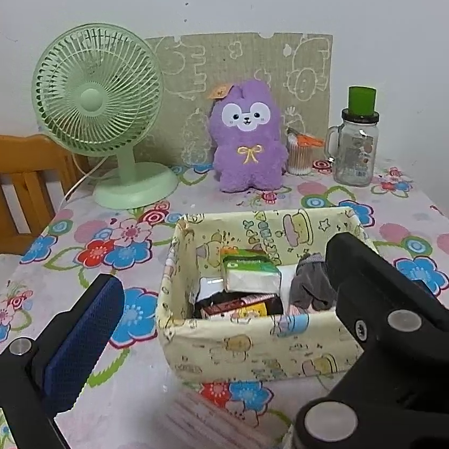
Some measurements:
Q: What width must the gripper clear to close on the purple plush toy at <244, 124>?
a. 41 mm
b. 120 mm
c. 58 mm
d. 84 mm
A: b.
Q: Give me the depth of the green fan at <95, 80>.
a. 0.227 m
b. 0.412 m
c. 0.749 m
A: b.
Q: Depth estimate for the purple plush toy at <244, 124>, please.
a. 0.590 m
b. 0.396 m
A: a.
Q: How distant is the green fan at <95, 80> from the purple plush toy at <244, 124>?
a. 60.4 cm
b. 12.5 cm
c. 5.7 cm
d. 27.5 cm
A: d.
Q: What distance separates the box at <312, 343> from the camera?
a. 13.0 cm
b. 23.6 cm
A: b.
